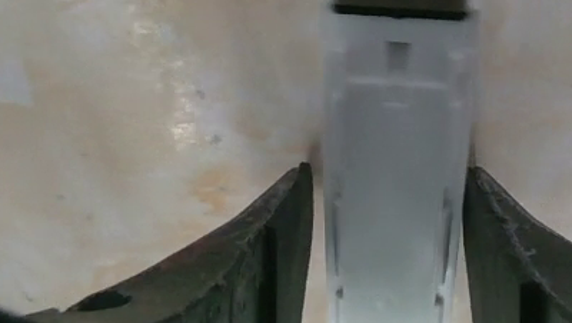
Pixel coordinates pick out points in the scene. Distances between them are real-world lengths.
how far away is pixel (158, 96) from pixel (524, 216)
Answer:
Measured in 3D, the distance from pixel (524, 216) to pixel (158, 96) is 0.089 m.
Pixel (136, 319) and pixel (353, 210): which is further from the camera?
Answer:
When pixel (136, 319) and pixel (353, 210) are compared by camera distance, the farther is pixel (353, 210).
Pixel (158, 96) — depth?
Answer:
The camera depth at pixel (158, 96) is 0.152 m.
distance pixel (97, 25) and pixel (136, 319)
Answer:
The Euclidean distance from pixel (97, 25) to pixel (136, 319) measures 0.093 m.
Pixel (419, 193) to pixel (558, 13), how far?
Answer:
A string stretched from pixel (419, 193) to pixel (558, 13) would measure 0.048 m.
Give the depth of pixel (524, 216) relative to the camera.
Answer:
In camera coordinates, pixel (524, 216) has a depth of 0.105 m.
